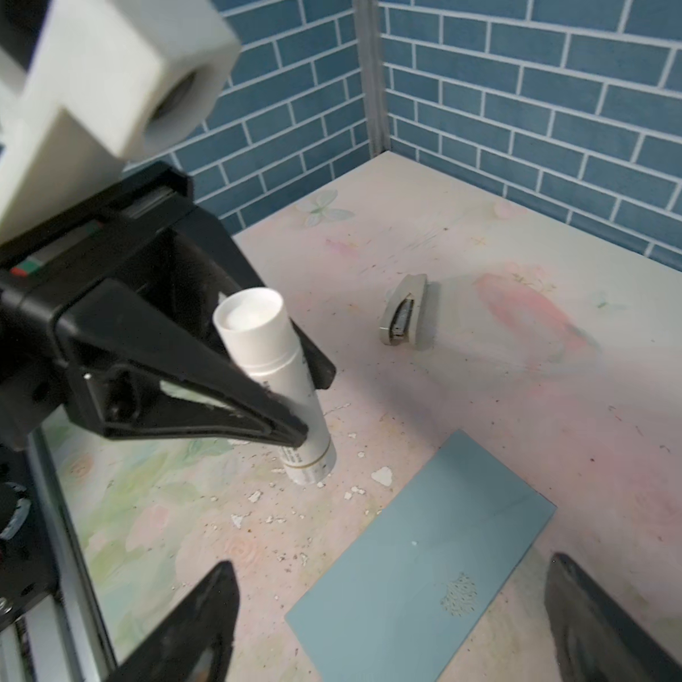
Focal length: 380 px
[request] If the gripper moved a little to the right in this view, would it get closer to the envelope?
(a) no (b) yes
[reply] b
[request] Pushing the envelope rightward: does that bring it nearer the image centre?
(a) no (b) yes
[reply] a
